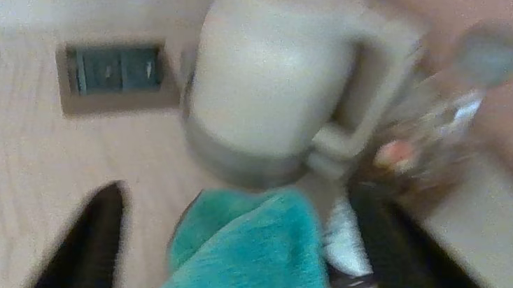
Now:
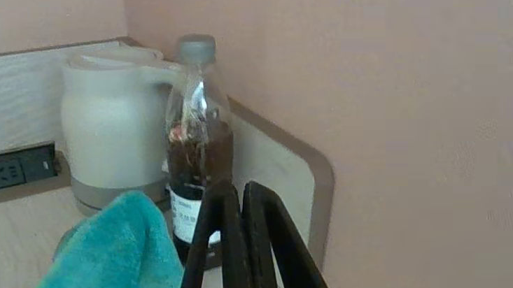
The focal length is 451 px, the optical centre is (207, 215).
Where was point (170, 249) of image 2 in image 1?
[319, 273]
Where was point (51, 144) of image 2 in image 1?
[161, 43]
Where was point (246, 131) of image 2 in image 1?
[477, 163]
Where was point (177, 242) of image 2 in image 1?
[325, 261]
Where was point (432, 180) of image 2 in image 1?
out of view
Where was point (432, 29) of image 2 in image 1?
out of view
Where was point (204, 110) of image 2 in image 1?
[455, 140]
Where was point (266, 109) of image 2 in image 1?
out of view
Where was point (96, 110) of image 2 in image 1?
[262, 57]
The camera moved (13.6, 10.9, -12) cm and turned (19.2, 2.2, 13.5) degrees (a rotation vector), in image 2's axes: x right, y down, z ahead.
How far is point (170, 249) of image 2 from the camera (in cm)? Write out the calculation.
In image 1: (319, 273)
Lens distortion: small
Corrected for the turn = (319, 273) rotated by (-19.2, -2.2, -13.5) degrees = (341, 407)
Parallax in x = 341 - 170 = 171 px
Pixels from centre = 341 - 207 = 134 px
Depth = (focal length · move right - pixels from centre · move ahead) / parallax = (451 · 13.6 - 134 · (-12)) / 171 = (6133.6 - (-1608)) / 171 = 7741.6 / 171 = 45.3 cm
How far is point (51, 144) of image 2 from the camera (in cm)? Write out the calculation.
In image 1: (161, 43)
Lens distortion: small
Corrected for the turn = (161, 43) rotated by (-19.2, -2.2, -13.5) degrees = (127, 216)
Parallax in x = 127 - 51 = 76 px
Pixels from centre = 127 - 207 = -80 px
Depth = (focal length · move right - pixels from centre · move ahead) / parallax = (451 · 13.6 - (-80) · (-12)) / 76 = (6133.6 - 960) / 76 = 5173.6 / 76 = 68.1 cm
